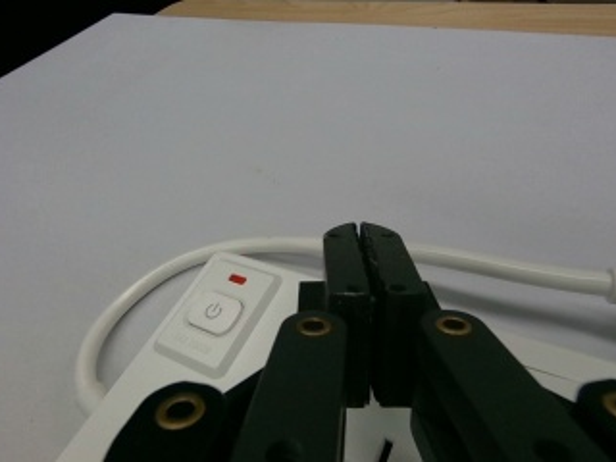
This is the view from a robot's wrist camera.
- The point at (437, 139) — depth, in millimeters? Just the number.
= 210
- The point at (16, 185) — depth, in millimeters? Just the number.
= 275
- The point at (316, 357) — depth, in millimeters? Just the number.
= 62
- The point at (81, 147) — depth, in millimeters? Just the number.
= 293
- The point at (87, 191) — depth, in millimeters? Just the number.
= 251
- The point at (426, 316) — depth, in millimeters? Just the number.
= 71
